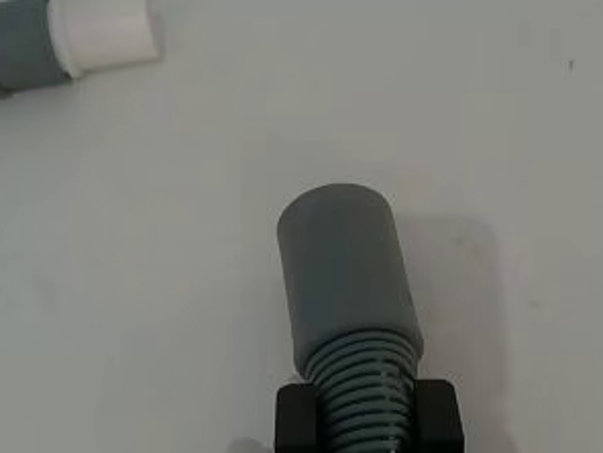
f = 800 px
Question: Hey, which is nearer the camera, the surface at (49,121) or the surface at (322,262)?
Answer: surface at (322,262)

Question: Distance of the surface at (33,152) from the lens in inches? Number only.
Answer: 8.7

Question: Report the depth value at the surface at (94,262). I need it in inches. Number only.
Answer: 7.8

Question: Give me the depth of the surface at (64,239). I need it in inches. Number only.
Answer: 8.0

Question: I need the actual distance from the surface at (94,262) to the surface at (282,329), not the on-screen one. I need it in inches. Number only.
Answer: 2.0

